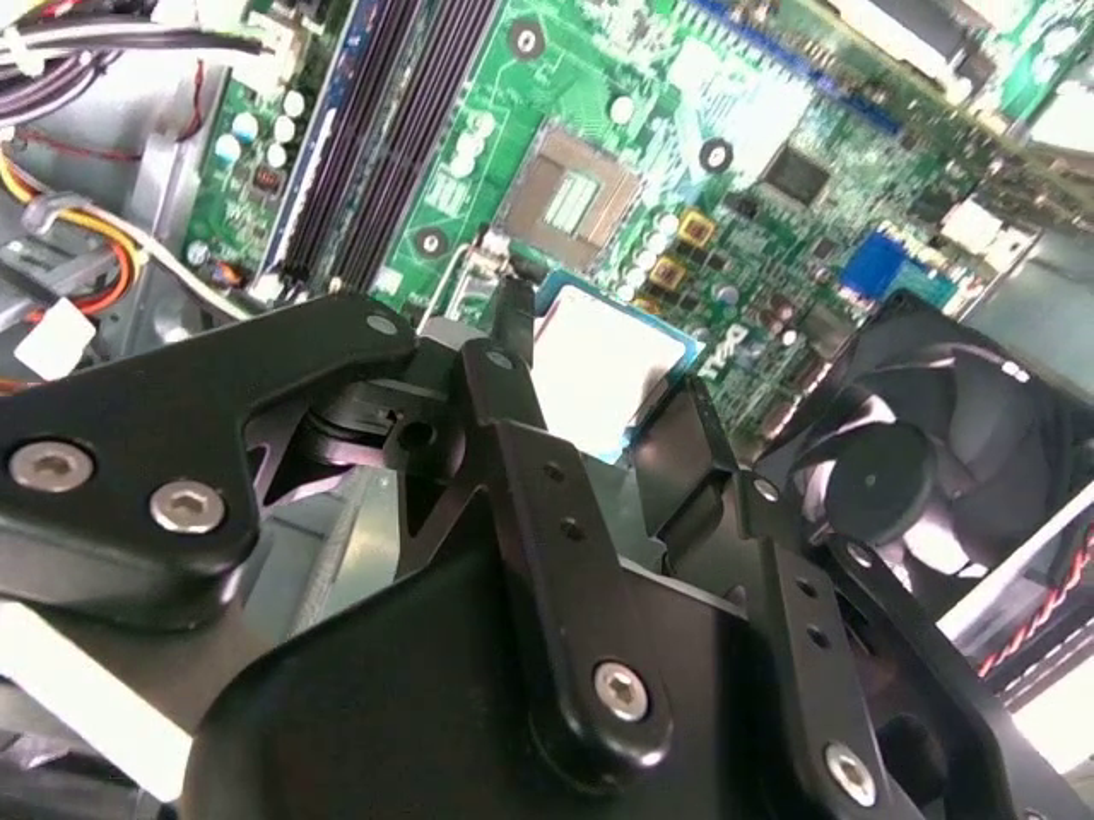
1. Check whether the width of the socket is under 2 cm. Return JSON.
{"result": false}
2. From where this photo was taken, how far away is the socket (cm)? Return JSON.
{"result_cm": 23.7}
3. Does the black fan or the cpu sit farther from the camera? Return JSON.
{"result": "black fan"}
